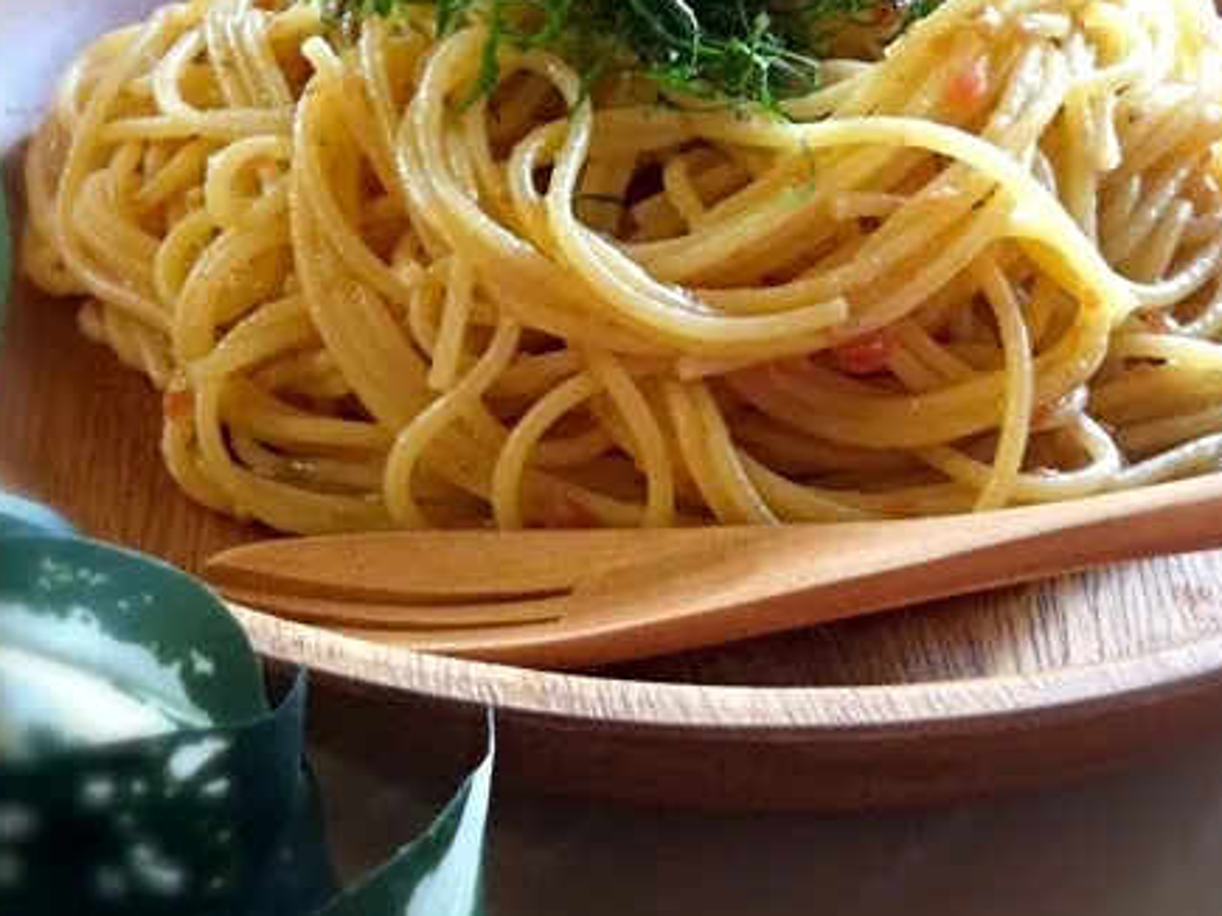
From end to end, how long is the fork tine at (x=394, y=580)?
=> 0.045 meters
